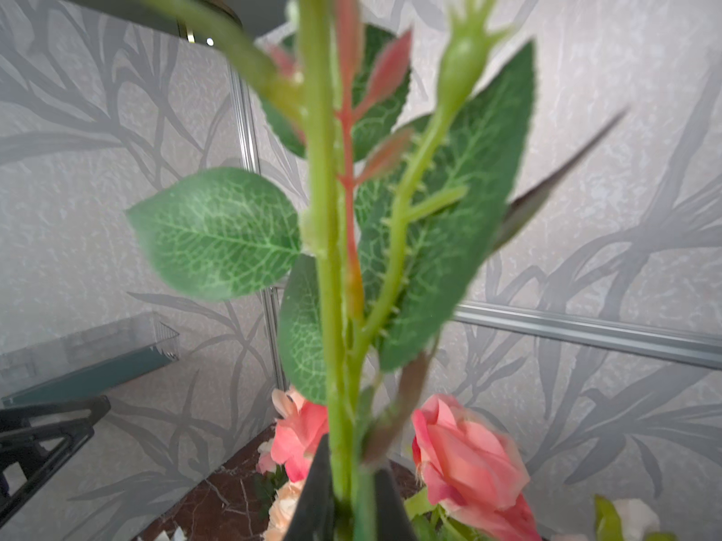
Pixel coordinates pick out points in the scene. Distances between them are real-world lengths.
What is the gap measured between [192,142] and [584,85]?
745 mm

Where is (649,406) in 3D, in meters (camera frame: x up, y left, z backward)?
(-0.190, -0.427, -0.476)

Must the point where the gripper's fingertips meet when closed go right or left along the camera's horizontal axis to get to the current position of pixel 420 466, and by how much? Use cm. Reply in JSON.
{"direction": "right", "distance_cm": 4.2}

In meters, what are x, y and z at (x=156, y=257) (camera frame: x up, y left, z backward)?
(0.004, 0.060, -0.085)

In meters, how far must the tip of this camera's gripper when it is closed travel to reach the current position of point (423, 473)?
0.113

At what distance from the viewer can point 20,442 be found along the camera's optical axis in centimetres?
19.9

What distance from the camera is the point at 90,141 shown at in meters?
0.538

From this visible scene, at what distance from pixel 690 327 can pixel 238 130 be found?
93.3cm

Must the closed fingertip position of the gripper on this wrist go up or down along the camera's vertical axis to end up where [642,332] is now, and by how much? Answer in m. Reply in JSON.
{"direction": "down", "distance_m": 0.028}

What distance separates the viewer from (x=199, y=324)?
0.741m

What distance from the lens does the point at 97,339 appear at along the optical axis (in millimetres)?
566

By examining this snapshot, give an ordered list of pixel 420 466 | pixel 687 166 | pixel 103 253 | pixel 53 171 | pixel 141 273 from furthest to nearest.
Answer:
pixel 141 273
pixel 103 253
pixel 53 171
pixel 687 166
pixel 420 466

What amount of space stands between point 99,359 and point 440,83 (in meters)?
0.757

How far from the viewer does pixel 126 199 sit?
59.2 cm

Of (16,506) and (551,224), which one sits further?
(551,224)

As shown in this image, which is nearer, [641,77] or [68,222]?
[641,77]

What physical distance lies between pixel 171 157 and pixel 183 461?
0.684 m

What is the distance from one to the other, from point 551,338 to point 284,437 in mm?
475

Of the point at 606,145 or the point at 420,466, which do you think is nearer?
the point at 420,466

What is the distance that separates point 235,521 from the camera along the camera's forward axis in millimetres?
609

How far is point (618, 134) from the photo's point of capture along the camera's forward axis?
0.424m

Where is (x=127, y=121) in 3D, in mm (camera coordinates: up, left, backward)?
(280, 467, -584)

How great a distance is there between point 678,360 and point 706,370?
0.090ft

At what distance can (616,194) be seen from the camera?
44.0 centimetres

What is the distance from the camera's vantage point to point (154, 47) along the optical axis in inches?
24.07

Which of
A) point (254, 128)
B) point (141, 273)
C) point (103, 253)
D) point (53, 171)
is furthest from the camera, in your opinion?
point (254, 128)

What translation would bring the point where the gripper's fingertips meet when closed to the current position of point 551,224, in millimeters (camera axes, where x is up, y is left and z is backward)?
(118, -300, -395)
